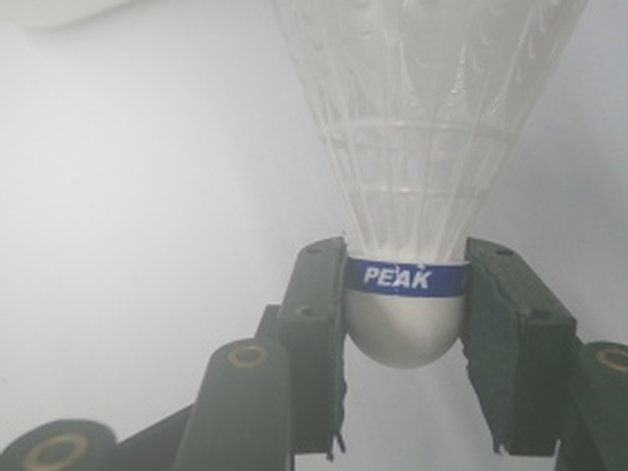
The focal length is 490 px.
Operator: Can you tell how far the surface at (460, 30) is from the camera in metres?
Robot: 0.068m
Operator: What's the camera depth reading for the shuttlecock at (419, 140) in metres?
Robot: 0.075m
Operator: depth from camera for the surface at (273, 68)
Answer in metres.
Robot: 0.193m
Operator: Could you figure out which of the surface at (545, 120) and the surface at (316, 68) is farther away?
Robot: The surface at (545, 120)
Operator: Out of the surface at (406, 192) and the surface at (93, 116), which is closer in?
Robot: The surface at (406, 192)
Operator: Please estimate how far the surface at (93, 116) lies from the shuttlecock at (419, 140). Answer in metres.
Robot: 0.164m
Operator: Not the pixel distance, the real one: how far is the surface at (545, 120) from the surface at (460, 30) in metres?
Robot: 0.120m
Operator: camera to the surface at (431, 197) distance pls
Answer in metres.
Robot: 0.080m
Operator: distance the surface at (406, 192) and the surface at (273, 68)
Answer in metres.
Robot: 0.130m
